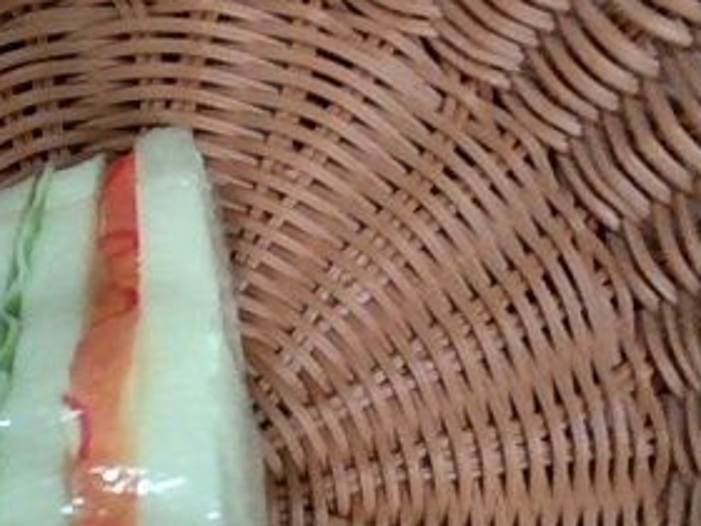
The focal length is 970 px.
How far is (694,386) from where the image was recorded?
20.3 centimetres

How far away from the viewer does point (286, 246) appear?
0.202m

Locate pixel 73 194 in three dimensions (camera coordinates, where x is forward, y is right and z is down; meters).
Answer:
(0.177, -0.051, -0.013)

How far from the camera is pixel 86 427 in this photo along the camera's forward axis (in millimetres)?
138

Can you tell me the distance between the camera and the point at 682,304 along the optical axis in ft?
0.656

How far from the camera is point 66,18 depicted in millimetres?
197

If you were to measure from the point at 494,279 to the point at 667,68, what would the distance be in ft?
0.164

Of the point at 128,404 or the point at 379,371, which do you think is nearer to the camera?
the point at 128,404

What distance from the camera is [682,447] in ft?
0.678

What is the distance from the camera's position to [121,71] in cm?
19.9

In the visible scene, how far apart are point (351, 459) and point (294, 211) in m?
0.053

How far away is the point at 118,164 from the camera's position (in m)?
0.179

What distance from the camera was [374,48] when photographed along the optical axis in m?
0.199

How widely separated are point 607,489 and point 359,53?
0.103m

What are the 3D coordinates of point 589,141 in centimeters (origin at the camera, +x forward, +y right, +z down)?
(19.7, 4.4, -2.2)

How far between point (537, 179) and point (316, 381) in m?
0.060

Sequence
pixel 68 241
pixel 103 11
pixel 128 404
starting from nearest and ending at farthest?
pixel 128 404 → pixel 68 241 → pixel 103 11

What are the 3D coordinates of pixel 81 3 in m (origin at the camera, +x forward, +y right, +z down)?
(0.197, -0.055, -0.052)

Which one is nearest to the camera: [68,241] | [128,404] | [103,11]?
[128,404]

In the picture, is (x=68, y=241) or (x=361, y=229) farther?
(x=361, y=229)

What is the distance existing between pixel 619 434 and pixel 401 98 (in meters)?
0.082

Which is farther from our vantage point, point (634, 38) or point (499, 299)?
point (499, 299)

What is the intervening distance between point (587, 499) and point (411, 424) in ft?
0.131
